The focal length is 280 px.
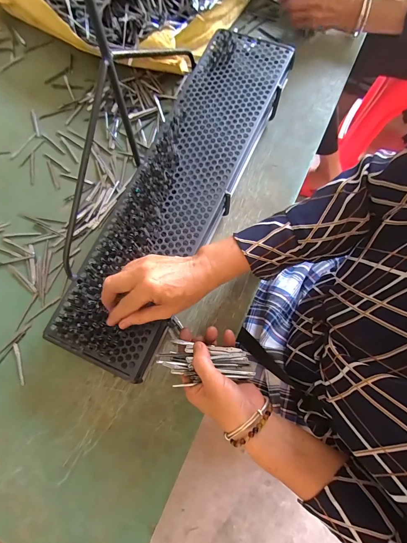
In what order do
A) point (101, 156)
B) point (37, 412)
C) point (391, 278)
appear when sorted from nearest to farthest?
point (391, 278) < point (37, 412) < point (101, 156)

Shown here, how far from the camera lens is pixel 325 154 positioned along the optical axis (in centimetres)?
109.4

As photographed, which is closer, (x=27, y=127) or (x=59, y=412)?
(x=59, y=412)

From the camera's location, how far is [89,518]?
339 mm

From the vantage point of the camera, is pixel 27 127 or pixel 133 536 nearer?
pixel 133 536

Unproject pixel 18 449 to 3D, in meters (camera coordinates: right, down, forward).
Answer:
(-0.270, 0.261, 0.372)

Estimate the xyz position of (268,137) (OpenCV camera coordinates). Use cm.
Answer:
(12.0, -24.6, 56.6)

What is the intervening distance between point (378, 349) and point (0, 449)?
1.664 feet

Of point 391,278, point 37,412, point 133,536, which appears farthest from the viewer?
point 37,412

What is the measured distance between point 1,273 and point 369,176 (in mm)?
548

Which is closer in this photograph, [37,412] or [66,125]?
[37,412]

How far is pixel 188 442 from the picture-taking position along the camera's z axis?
0.378 metres

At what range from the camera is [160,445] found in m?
0.371

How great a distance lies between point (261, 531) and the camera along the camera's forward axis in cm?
83.3

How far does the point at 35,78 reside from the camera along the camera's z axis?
621mm

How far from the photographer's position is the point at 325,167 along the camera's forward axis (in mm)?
1162

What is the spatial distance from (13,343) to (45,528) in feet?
0.868

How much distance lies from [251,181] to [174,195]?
0.547 feet

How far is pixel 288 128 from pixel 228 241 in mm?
359

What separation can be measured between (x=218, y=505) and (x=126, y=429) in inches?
29.07

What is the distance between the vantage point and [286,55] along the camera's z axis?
53.9 cm

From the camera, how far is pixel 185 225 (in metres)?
0.421

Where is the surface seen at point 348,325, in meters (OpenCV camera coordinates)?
(0.148, 0.058, 0.289)
